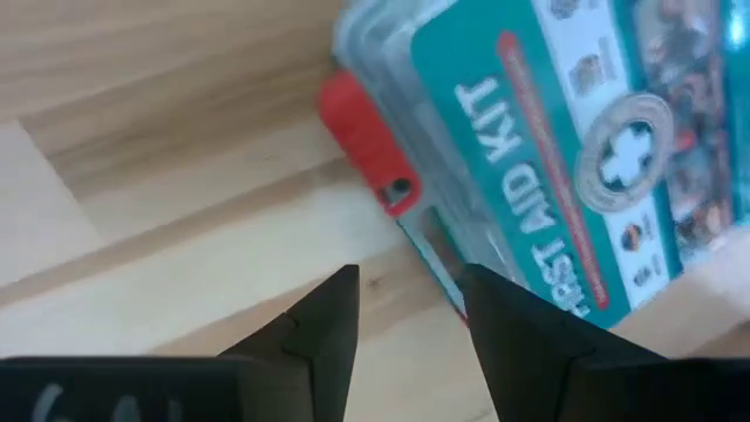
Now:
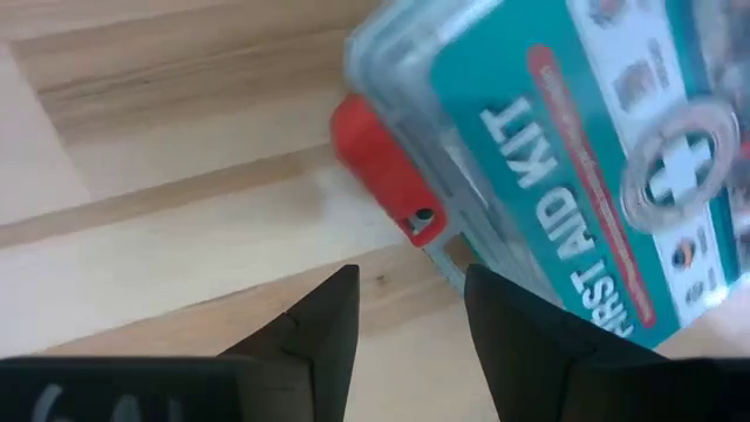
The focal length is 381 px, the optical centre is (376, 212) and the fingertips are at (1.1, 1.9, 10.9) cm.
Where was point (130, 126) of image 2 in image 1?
[134, 174]
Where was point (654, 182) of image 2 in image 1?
[605, 166]
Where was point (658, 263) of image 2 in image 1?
[609, 244]
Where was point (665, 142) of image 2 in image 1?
[613, 130]
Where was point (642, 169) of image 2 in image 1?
[594, 153]
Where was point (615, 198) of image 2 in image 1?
[572, 179]
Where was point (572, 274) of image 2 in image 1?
[534, 250]
